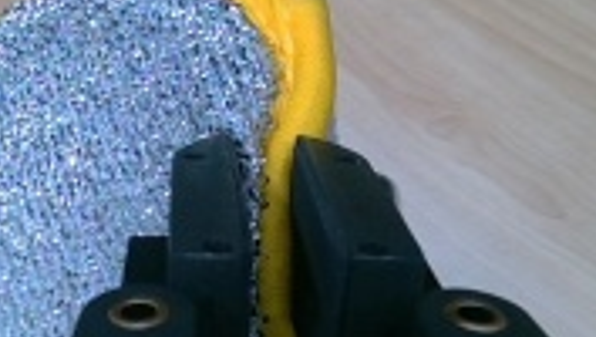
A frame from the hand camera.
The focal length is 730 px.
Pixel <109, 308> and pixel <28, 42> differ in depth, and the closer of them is pixel <109, 308>.
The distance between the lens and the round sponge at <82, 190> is 11.9 centimeters.
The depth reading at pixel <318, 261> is 8.8 centimeters.
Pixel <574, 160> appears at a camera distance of 31.0 centimeters.
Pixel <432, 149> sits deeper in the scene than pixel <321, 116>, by 19.5 centimeters.
